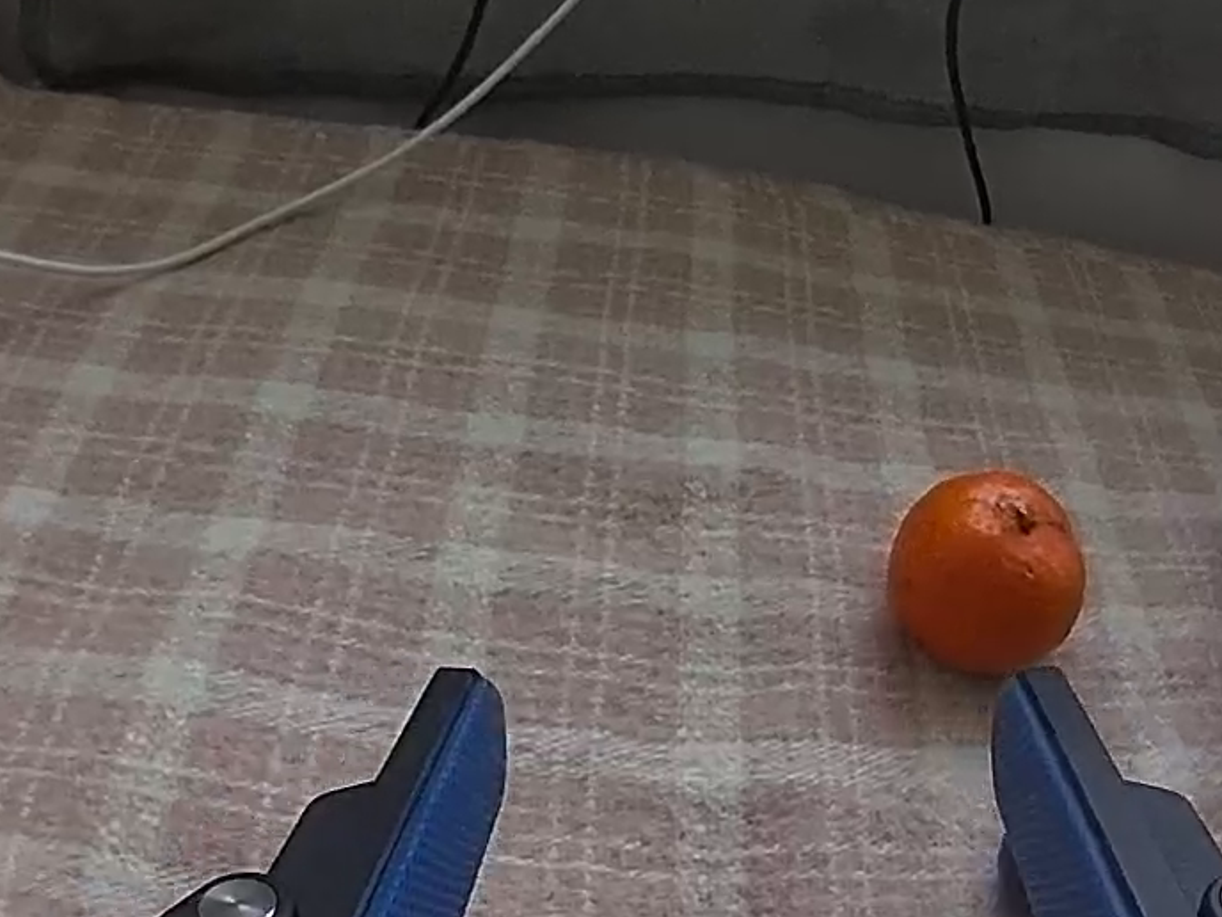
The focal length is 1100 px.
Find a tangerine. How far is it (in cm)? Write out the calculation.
Pixel: (983, 555)
Opposite edges: (986, 471), (986, 674)
Size in the image = 674 - 471 = 203 px
Physical size ≈ 4.0 cm
Depth = focal length × physical size / size in the image = 1100 × 4.0 / 203 = 21.7 cm
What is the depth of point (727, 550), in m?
0.229
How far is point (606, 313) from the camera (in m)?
0.274
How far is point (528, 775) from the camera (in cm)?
18.0
